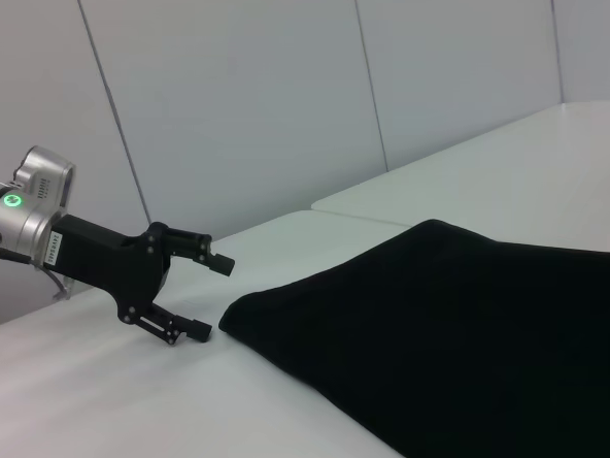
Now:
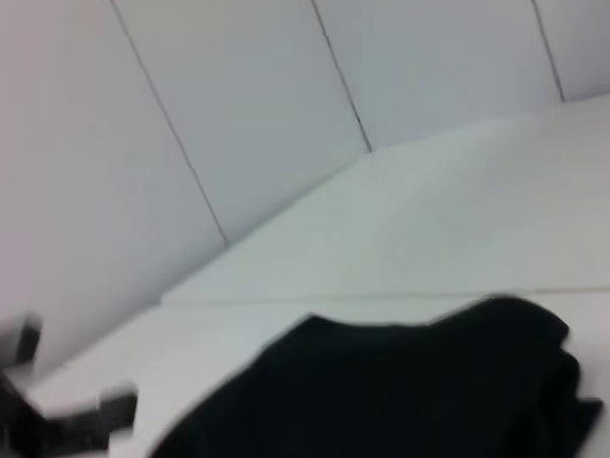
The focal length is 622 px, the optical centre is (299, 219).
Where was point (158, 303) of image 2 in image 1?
[308, 209]
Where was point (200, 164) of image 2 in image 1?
[381, 81]
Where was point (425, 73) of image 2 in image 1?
out of view
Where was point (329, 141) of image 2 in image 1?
[521, 85]
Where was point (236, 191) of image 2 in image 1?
[410, 117]
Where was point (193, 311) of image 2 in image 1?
[348, 226]
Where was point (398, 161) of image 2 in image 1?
[598, 121]
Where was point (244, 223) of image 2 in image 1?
[410, 152]
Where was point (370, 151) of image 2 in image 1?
[563, 104]
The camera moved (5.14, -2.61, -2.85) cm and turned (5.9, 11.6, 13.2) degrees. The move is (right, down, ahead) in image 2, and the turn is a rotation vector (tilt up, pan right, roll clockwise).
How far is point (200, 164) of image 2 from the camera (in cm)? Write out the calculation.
In image 1: (381, 81)
Lens distortion: small
Without the rotation = (381, 81) rotated by (-5.9, -11.6, -13.2) degrees = (229, 146)
Parallax in x = 229 - 200 = 29 px
Pixels from centre = 229 - 299 = -70 px
Depth = (focal length · move right - pixels from centre · move ahead) / parallax = (622 · 5.14 - (-70) · (-2.85)) / 29 = (3197.08 - 199.5) / 29 = 2997.58 / 29 = 103.4 cm
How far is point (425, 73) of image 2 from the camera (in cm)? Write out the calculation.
In image 1: out of view, so can't triangulate
Depth ≈ 111.8 cm
